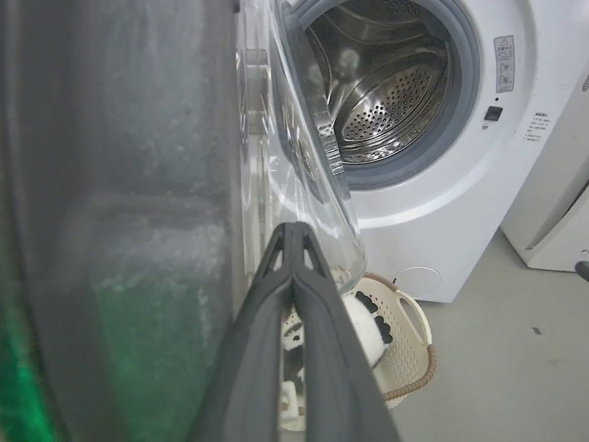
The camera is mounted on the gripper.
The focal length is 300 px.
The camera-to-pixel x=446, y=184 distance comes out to 551 millimetres.
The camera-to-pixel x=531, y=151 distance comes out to 478 millimetres.
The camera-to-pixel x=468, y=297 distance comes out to 785 millimetres.
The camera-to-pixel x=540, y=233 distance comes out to 832 millimetres.
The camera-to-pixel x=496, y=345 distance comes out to 676 millimetres.
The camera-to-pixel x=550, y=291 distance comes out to 810 millimetres.
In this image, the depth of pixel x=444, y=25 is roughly 400 millimetres.
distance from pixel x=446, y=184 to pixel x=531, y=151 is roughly 142 millimetres
